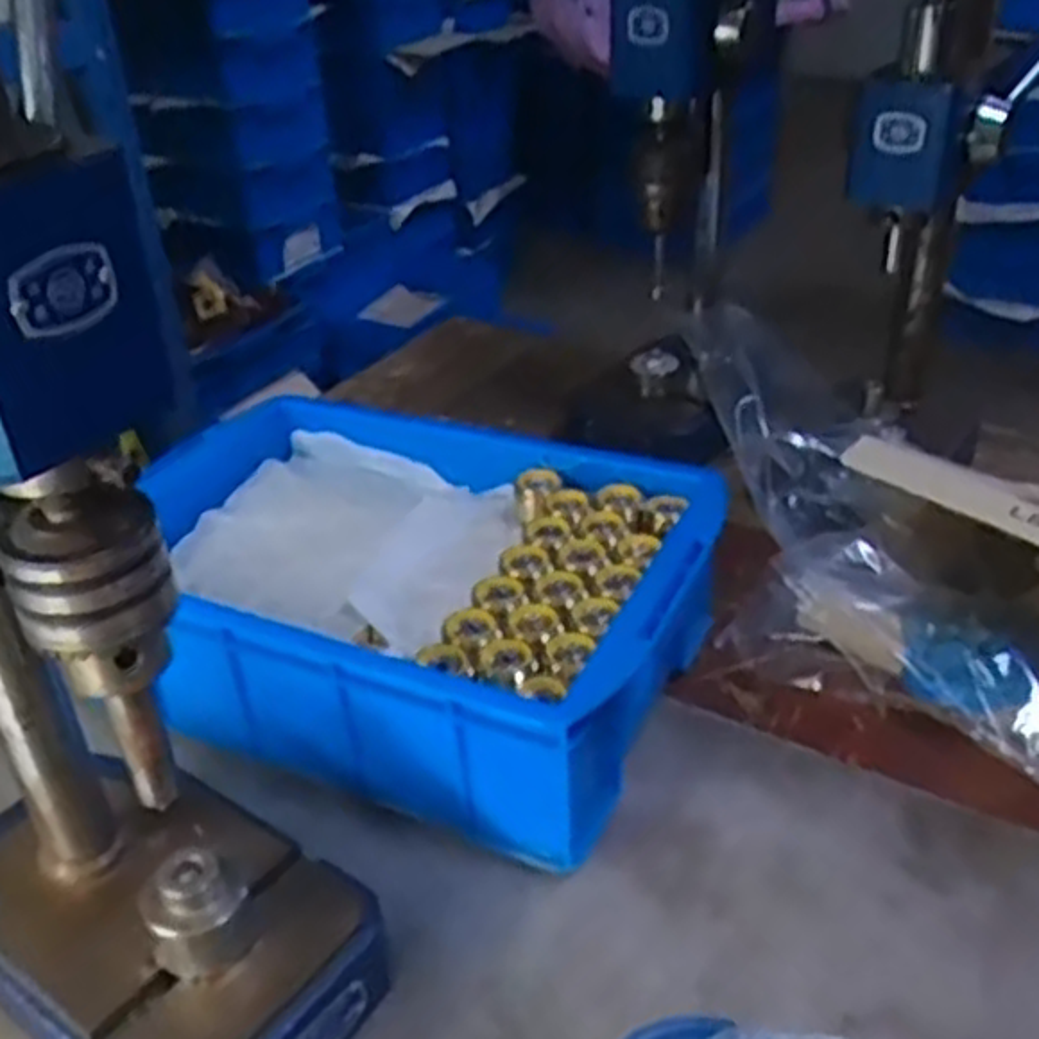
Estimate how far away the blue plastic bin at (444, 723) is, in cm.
66.0
